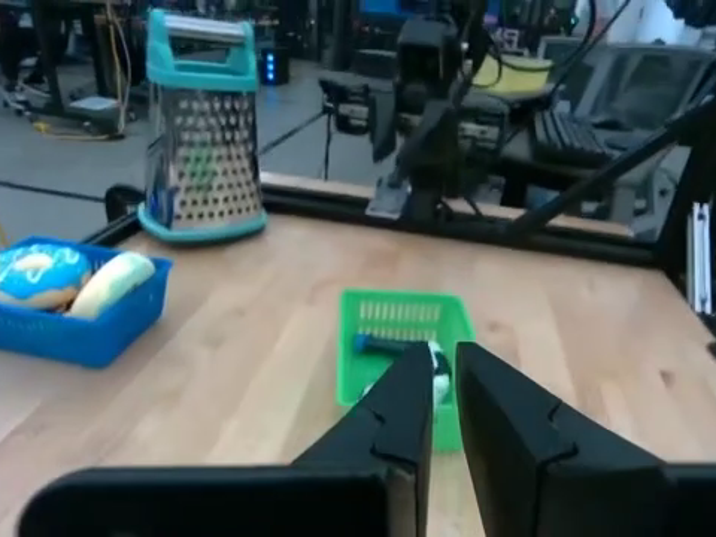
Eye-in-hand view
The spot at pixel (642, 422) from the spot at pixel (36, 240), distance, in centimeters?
57.5 centimeters
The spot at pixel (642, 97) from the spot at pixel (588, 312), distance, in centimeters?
115.7 centimeters
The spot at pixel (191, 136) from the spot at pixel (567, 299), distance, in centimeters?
48.6 centimeters
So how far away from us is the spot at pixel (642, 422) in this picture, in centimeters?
39.4 centimeters
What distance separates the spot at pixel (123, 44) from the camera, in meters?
3.984 meters
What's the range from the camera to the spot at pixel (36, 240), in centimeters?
47.7 centimeters
